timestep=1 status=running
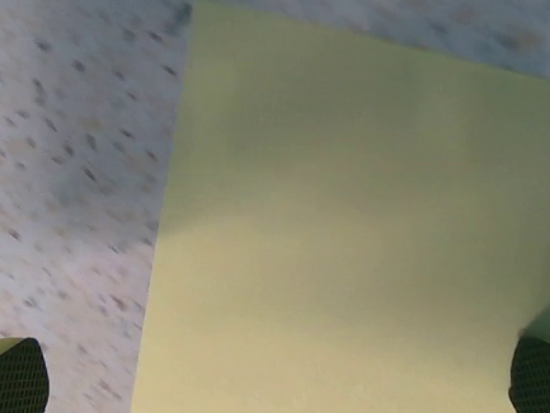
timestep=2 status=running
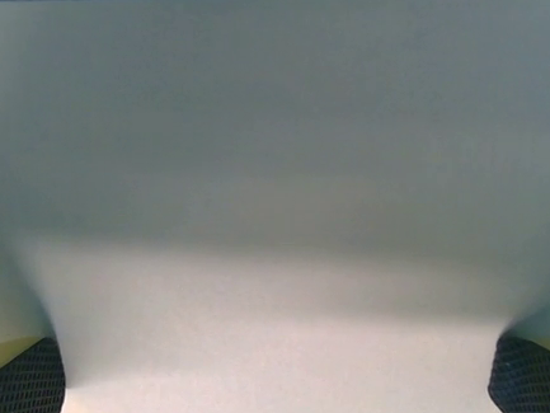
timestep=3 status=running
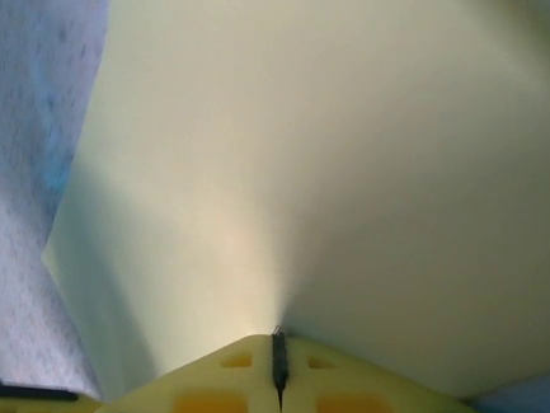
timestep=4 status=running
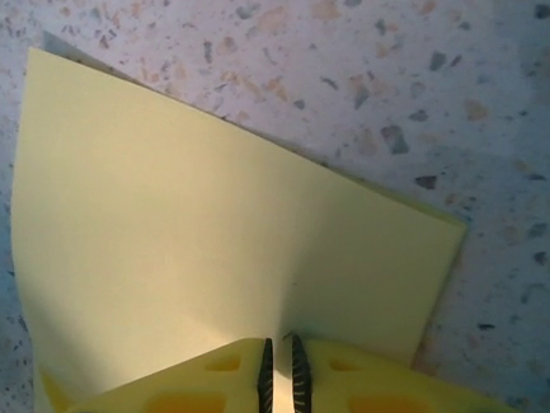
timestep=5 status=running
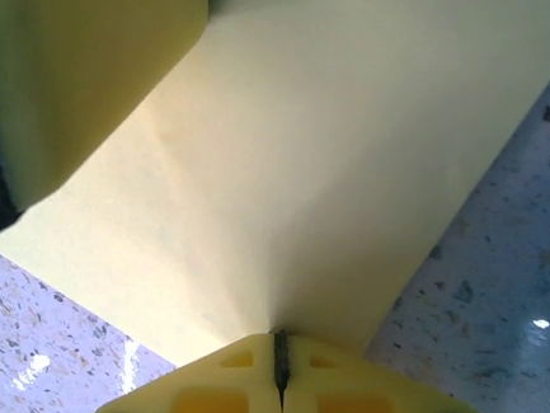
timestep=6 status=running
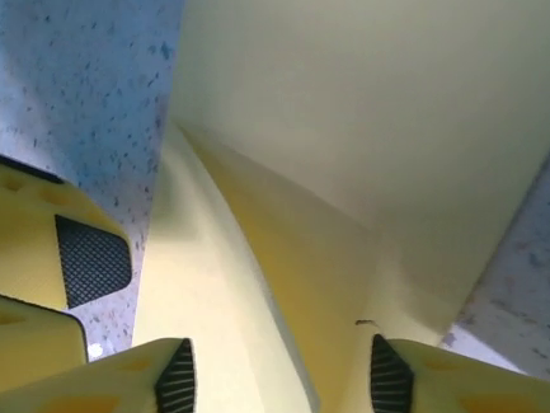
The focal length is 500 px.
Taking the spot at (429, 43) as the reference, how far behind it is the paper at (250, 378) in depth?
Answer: 2.3 inches
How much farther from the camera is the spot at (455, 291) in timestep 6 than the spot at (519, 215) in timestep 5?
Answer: 1.3 inches
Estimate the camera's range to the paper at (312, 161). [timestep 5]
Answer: 3.0 inches
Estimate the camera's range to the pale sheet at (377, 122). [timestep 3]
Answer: 2.6 inches
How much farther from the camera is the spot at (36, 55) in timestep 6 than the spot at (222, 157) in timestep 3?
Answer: 3.7 inches
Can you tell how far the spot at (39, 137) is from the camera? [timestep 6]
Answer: 8.0 inches
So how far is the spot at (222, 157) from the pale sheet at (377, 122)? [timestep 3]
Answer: 1.4 inches
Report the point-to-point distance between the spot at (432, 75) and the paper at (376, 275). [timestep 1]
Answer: 1.5 inches
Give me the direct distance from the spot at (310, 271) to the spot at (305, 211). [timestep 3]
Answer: 0.4 inches
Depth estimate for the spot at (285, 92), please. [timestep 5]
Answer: 2.9 inches
